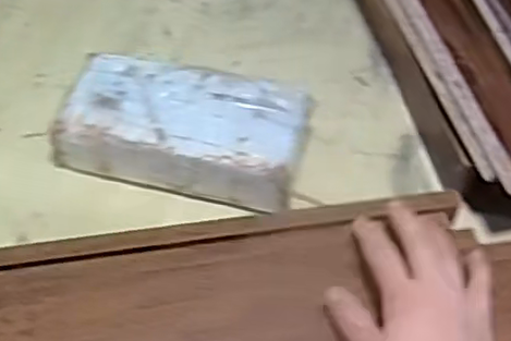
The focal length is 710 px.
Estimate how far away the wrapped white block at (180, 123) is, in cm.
62.5
